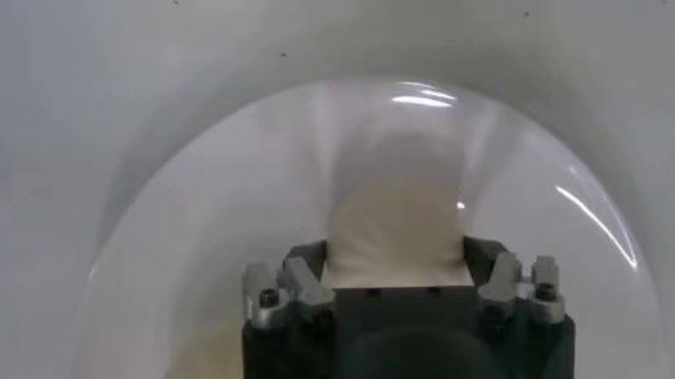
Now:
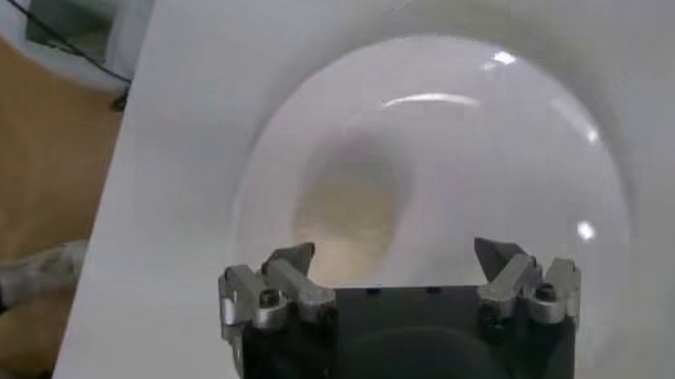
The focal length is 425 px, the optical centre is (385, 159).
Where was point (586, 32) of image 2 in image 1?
[553, 29]
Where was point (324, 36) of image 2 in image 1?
[182, 95]
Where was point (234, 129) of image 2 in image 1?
[68, 253]
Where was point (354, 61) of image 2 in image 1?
[219, 130]
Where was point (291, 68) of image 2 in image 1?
[140, 150]
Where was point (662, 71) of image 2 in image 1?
[663, 66]
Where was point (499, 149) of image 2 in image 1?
[459, 217]
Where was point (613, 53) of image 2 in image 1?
[594, 52]
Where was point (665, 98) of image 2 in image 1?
[672, 102]
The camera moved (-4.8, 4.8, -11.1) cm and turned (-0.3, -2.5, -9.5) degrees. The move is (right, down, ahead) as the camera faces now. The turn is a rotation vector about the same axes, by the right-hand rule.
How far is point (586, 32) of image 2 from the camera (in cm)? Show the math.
Same point in image 1: (553, 29)
Lens distortion: small
Corrected for the turn = (553, 29) rotated by (0.3, 2.5, 9.5) degrees = (595, 56)
Parallax in y = 56 - 32 = 24 px
Pixels from centre = 56 - 159 = -103 px
Depth = (focal length * move down - pixels from centre * move ahead) / parallax = (425 * 4.8 - (-103) * (-11.1)) / 24 = (2040 - 1143.3) / 24 = 896.7 / 24 = 37.4 cm
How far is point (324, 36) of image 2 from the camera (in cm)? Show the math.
Same point in image 1: (182, 95)
Lens distortion: small
Corrected for the turn = (182, 95) rotated by (0.3, 2.5, 9.5) degrees = (217, 63)
Parallax in x = 217 - 324 = -107 px
Pixels from centre = 217 - 385 = -168 px
Depth = (focal length * move right - pixels from centre * move ahead) / parallax = (425 * (-4.8) - (-168) * (-11.1)) / (-107) = (-2040 - 1864.8) / (-107) = -3904.8 / (-107) = 36.5 cm
